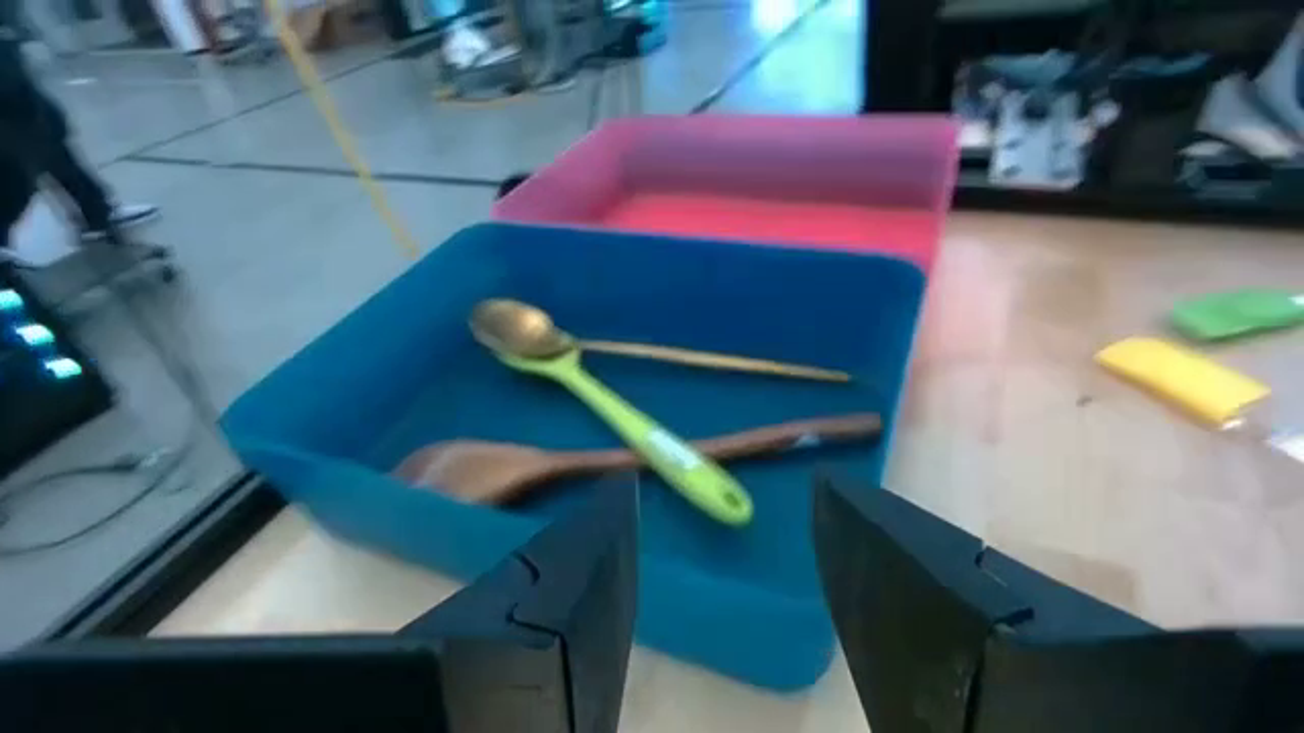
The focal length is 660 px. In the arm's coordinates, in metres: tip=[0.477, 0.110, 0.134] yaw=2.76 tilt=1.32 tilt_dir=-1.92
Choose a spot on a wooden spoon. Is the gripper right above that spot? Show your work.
Wooden spoon: pixel (610, 457)
Where the gripper would land: below the image
Error right in the image ≈ -0.045 m
Error up in the image ≈ 0.139 m
Image right, in the arm's axes = (cos(yaw), sin(yaw)) = (cos(2.76), sin(2.76)) = (-0.928, 0.372)
Image up, in the arm's axes = (-sin(yaw), cos(yaw)) = (-0.372, -0.928)
Move = error right * image right + error up * image up = -0.045 * (-0.928, 0.372) + 0.139 * (-0.372, -0.928) = (-0.010, -0.146) m
Target = tip + move = (0.477, 0.110) + (-0.010, -0.146) = (0.467, -0.036) m
Distance to move = sqrt((-0.010)^2 + (-0.146)^2) = 0.146 m
Lined up (within 0.02 m)? 0.146 >= 0.02, so no
